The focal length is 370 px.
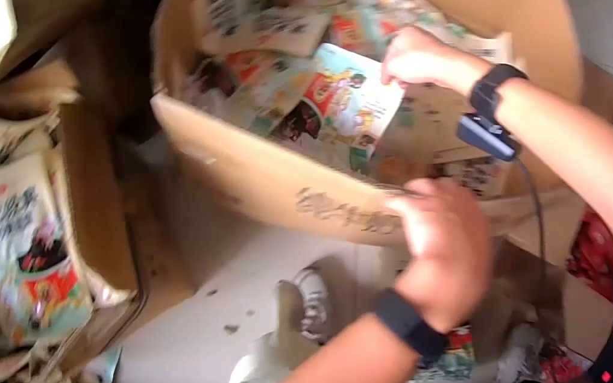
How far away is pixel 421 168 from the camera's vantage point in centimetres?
63.4

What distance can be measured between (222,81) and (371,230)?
35.0 centimetres

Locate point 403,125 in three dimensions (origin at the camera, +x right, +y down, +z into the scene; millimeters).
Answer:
(173, -120, 645)

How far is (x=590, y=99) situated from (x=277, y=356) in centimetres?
83.6

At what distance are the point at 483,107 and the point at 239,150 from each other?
0.268 m

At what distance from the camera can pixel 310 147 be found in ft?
1.822

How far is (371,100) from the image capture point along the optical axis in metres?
0.483

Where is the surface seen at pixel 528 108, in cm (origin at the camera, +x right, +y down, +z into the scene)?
(18.3, -7.1, 26.5)

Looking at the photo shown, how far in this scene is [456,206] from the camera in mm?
289

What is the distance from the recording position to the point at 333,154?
1.717ft

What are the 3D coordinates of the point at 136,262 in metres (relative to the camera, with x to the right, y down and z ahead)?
(-0.266, 0.105, 0.516)

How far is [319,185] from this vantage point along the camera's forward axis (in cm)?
43.2

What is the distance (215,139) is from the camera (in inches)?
16.63

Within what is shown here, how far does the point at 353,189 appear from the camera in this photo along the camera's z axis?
1.335 feet

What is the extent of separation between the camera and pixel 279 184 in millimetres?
470
